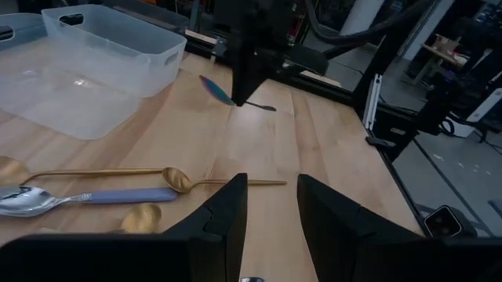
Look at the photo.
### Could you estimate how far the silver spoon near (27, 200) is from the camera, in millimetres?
226 millimetres

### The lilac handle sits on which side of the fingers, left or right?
Left

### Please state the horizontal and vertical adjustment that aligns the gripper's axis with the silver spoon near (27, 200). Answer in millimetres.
213 millimetres to the left; 70 millimetres down

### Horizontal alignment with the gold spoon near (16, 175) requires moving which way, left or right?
Left

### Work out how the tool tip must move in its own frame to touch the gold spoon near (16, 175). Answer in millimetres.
240 millimetres to the left; 58 millimetres down; 121 millimetres forward

